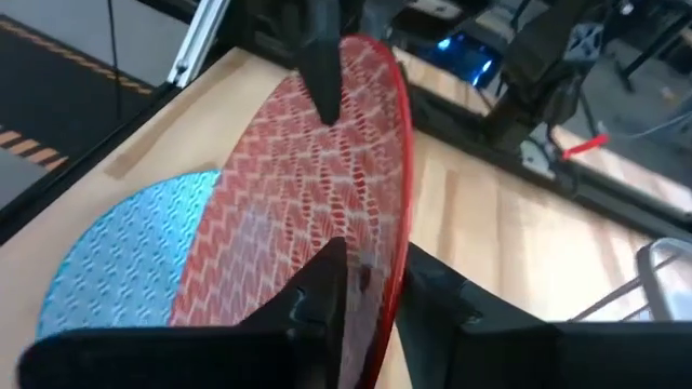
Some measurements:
Seen from the wrist camera, the light blue plate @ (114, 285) is offset from the fingertips by 150 mm to the left.
In the pointing direction, the distance still to close between the jaws and the light blue plate is 82 mm.
In the gripper's camera frame, the direction toward the light blue plate is down.
